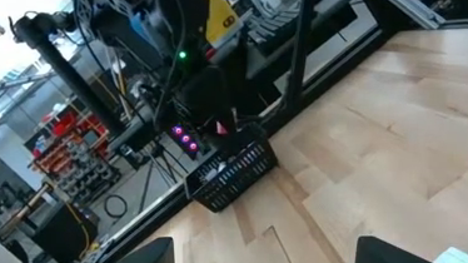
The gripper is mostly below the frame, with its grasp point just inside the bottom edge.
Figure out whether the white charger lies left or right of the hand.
right
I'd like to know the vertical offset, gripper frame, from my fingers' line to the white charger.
7.1cm down
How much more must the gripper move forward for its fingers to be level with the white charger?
11.5cm
